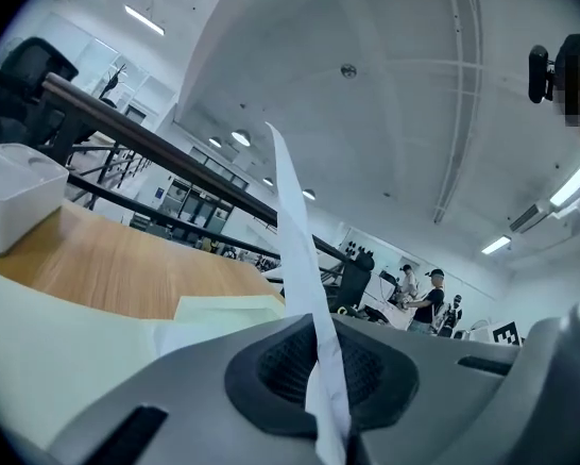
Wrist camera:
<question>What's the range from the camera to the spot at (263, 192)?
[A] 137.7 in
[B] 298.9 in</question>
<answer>[B]</answer>
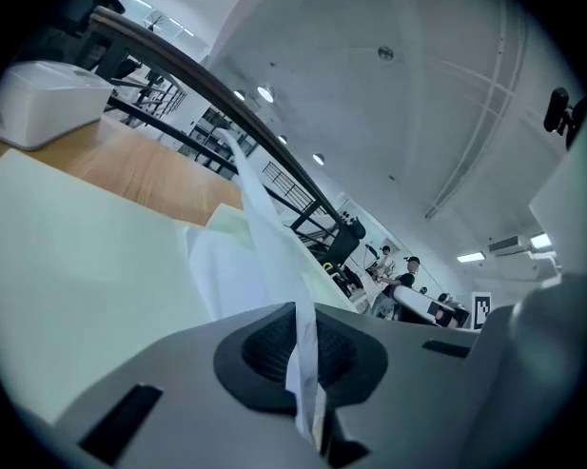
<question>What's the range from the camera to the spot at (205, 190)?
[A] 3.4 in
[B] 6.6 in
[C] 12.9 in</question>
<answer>[C]</answer>
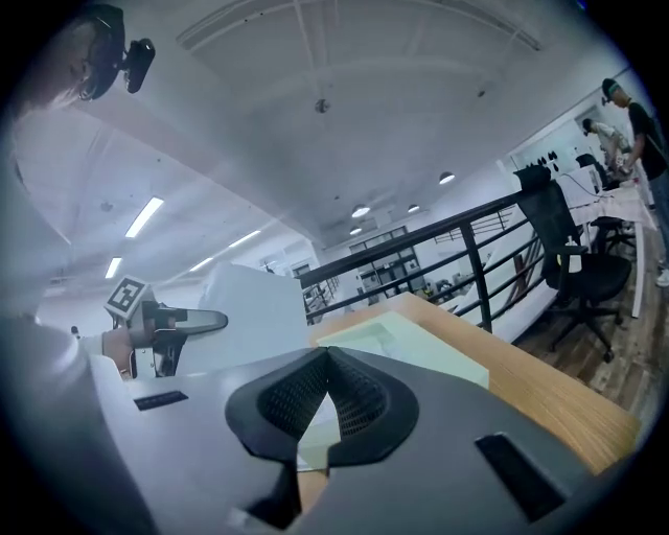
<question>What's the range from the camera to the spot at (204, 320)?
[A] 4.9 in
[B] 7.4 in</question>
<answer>[B]</answer>
